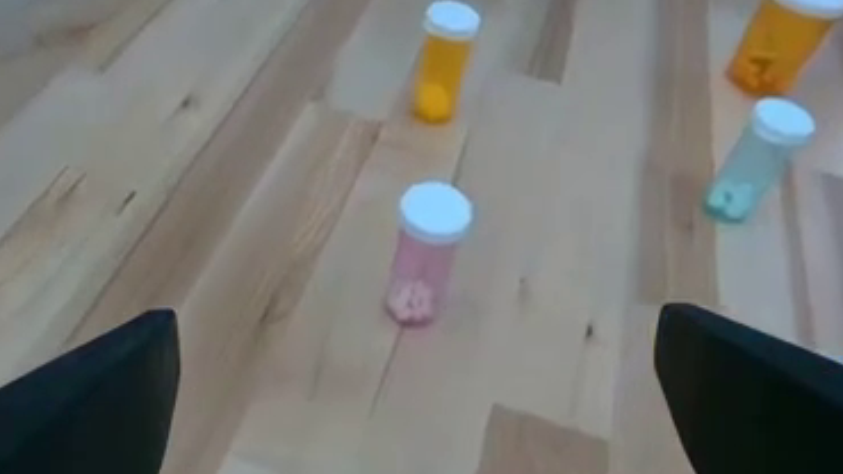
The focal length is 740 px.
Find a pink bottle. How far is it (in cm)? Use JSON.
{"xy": [429, 251], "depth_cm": 27.4}
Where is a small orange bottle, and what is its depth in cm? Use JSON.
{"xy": [445, 60], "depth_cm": 37.8}
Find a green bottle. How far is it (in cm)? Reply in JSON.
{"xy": [753, 158], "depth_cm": 34.7}
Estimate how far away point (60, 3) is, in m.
0.450
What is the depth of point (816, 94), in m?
0.465
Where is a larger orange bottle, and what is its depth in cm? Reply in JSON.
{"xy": [789, 28], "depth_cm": 42.5}
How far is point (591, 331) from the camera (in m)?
0.318
